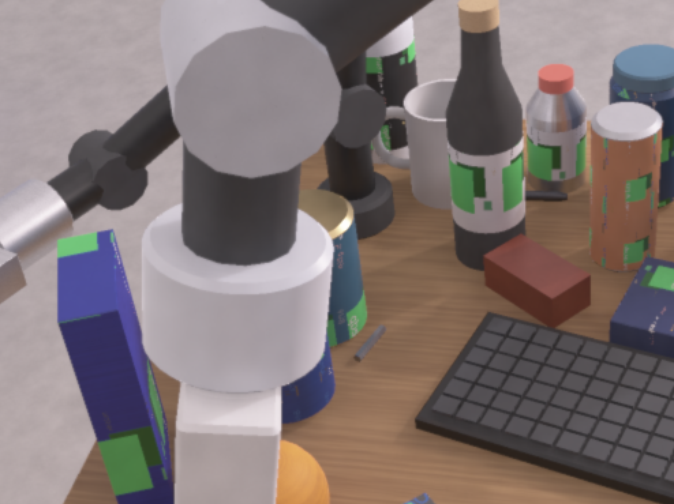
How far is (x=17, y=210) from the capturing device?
40.29 inches

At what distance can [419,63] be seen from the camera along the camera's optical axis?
2872mm

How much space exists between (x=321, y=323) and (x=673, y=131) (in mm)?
651

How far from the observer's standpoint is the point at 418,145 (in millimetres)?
1115

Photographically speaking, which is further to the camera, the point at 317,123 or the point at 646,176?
the point at 646,176

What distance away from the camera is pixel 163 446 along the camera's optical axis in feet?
2.923

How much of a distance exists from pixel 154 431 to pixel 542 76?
468 mm

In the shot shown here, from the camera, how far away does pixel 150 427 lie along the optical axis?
843 millimetres

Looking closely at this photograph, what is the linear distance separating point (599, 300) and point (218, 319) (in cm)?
61.6

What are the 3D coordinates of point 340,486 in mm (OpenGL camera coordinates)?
(2, -166, -888)

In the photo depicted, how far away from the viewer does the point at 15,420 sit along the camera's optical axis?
2.076 meters

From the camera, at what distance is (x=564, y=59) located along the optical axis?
2.809m

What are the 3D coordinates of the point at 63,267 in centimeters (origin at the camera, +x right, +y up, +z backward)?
(-17.9, -1.0, -82.4)

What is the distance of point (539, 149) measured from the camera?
3.669ft

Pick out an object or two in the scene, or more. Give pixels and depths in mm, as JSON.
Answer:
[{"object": "box", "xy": [113, 371], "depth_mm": 809}, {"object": "keyboard", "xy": [655, 429], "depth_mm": 879}]

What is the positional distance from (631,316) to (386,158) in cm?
30.4
